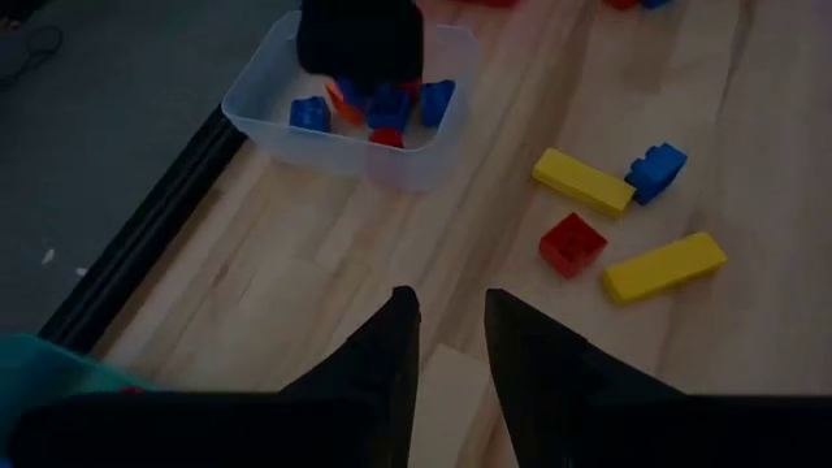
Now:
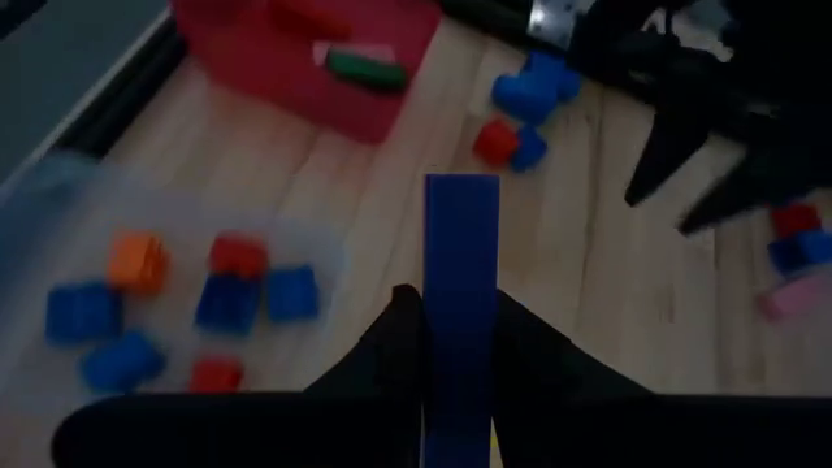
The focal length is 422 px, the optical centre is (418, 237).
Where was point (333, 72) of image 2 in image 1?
out of view
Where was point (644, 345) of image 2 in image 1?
[807, 141]
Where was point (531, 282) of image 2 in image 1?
[660, 93]
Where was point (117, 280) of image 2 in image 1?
[326, 89]
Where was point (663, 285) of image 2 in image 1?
out of view
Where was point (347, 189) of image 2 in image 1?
[485, 40]
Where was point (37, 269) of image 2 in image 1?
[284, 101]
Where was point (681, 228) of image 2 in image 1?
out of view
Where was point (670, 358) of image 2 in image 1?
out of view
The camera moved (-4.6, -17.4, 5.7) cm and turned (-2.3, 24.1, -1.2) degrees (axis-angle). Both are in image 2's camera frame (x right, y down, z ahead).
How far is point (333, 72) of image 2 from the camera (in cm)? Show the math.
Same point in image 1: out of view, so can't triangulate
Depth by eye ≈ 35.7 cm
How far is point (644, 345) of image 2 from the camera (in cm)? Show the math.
Same point in image 1: (807, 141)
Lens distortion: small
With the camera's turn undone = (807, 141) rotated by (2.3, -24.1, 1.2) degrees = (563, 152)
Shift in y = 152 − 345 = -193 px
Pixels from centre = 152 − 237 = -85 px
Depth = (focal length × move down − pixels from centre × move ahead) / shift = (422 × (-17.4) − (-85) × 5.7) / (-193) = (-7342.8 − (-484.5)) / (-193) = -6858.3 / (-193) = 35.5 cm
